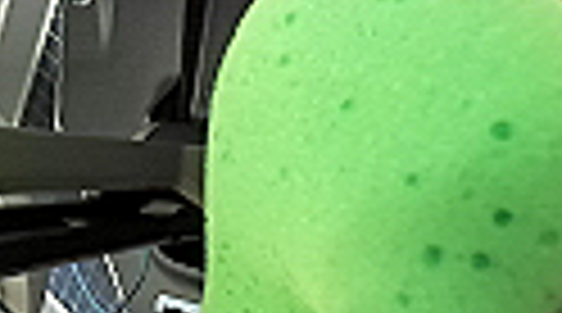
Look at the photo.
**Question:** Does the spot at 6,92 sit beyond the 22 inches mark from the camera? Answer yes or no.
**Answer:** yes

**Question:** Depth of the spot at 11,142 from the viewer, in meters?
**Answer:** 0.186 meters

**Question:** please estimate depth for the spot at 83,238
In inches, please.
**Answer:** 9.3 inches

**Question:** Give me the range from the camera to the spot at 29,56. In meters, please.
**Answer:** 1.088 meters

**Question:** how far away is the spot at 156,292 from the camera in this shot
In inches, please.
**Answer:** 20.3 inches

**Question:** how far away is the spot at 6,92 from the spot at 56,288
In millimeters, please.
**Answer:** 543 millimeters

